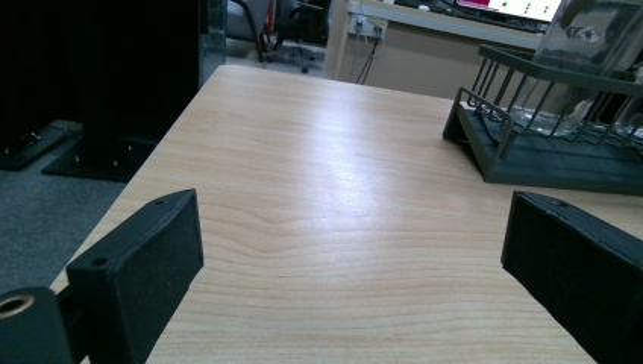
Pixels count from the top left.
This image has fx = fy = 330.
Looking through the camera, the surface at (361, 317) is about 0.154 metres away.
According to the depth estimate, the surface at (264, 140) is 0.294 metres from the camera.
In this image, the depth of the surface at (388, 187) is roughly 0.261 metres.
